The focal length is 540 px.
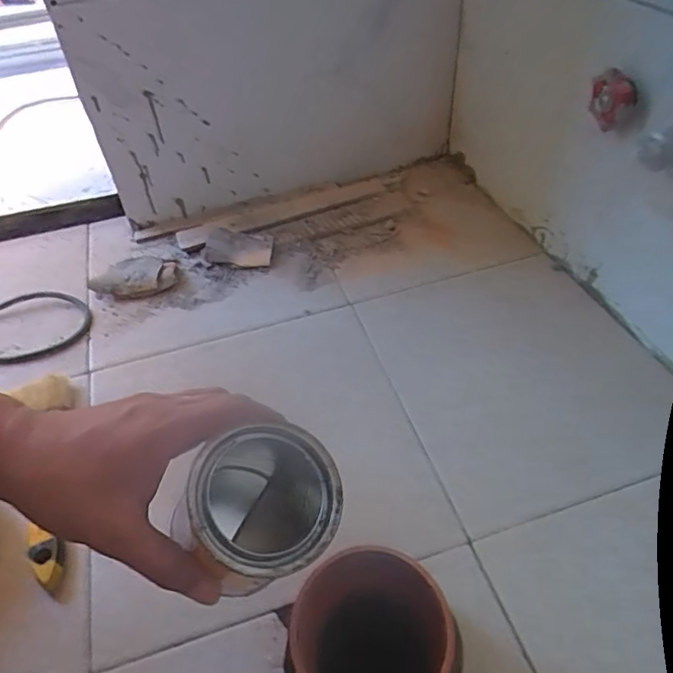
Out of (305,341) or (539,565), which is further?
(305,341)

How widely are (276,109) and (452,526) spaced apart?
528mm

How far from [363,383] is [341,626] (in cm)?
22.9

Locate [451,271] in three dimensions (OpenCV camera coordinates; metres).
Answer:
(0.138, -0.078, 0.648)

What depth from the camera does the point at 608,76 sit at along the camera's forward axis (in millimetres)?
454

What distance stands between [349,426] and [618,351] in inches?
10.60

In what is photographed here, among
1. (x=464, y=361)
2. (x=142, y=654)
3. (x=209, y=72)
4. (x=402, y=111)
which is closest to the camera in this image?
(x=142, y=654)

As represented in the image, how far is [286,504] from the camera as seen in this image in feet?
1.26

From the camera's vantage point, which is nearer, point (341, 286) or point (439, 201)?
point (341, 286)

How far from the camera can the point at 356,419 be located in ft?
1.69

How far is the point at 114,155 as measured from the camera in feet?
2.20

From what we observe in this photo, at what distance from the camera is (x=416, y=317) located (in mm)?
594

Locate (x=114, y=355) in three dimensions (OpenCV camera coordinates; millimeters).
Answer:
(-246, 21, 597)

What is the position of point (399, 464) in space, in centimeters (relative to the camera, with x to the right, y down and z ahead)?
(5.5, 11.4, 47.9)

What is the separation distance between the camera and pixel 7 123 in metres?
0.93

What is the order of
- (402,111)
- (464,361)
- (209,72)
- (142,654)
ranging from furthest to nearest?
(402,111)
(209,72)
(464,361)
(142,654)

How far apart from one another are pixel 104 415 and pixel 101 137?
47.2 centimetres

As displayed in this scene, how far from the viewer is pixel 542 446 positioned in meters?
0.48

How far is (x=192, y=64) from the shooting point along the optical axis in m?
0.61

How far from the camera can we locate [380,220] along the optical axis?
71.7 centimetres

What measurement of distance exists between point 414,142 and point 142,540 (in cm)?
65.6

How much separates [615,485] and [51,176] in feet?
3.20

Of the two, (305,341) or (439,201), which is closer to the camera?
(305,341)
